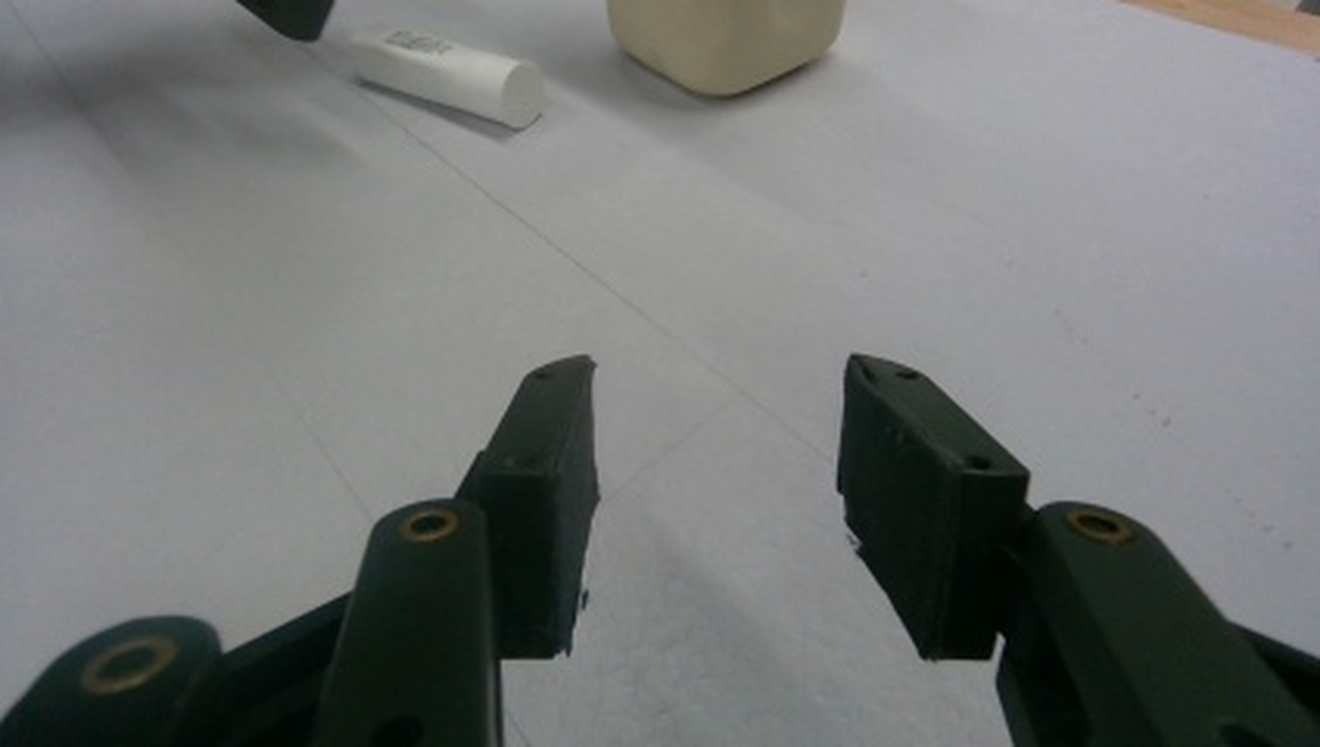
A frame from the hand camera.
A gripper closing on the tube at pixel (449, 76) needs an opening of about 22 millimetres.
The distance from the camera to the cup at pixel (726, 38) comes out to 246 millimetres.
